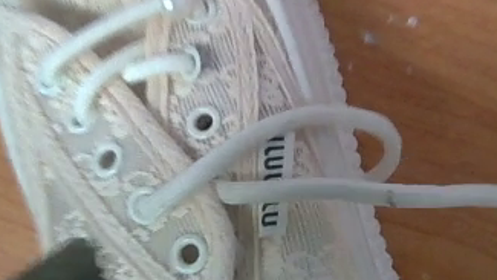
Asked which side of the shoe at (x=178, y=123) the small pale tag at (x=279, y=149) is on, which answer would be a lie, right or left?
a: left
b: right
a
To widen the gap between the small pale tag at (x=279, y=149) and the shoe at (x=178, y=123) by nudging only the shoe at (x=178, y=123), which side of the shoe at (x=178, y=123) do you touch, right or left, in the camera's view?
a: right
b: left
a
